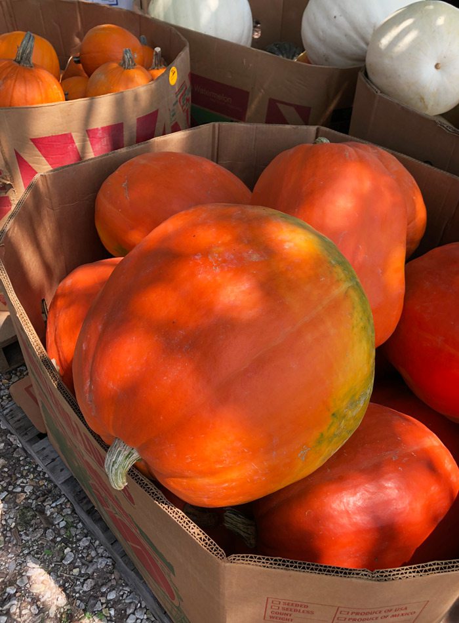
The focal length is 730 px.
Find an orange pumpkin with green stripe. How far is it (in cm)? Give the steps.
Pixel: (225, 353)
Opposite edges: (107, 469), (336, 248)
Apparent size = sqrt((336 - 107)**2 + (469 - 248)**2) = 318 px
Real size ~ 46.1 cm
Depth = focal length * real size / apparent size = 730 * 46.1 / 318 = 105.8 cm
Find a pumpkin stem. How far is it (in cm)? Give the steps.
Pixel: (119, 463)
Opposite edges: (115, 488), (123, 441)
Apparent size = sqrt((123 - 115)**2 + (488 - 441)**2) = 48 px
Real size ~ 7.0 cm
Depth = focal length * real size / apparent size = 730 * 7.0 / 48 = 106.5 cm
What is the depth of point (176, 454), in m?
1.057
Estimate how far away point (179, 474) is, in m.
1.073
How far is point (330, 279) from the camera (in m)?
1.086
